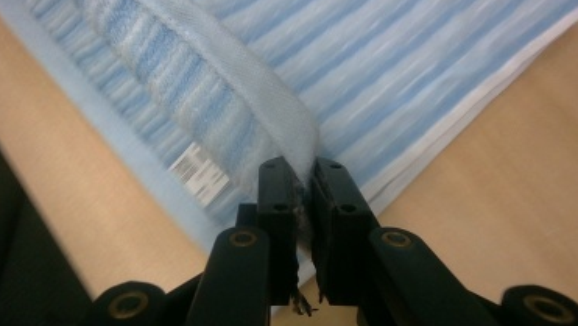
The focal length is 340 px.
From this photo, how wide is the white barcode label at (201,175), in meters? For the white barcode label at (201,175), the width is 0.017 m.
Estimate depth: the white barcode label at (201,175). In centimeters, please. The white barcode label at (201,175) has a depth from the camera of 15.1 cm.
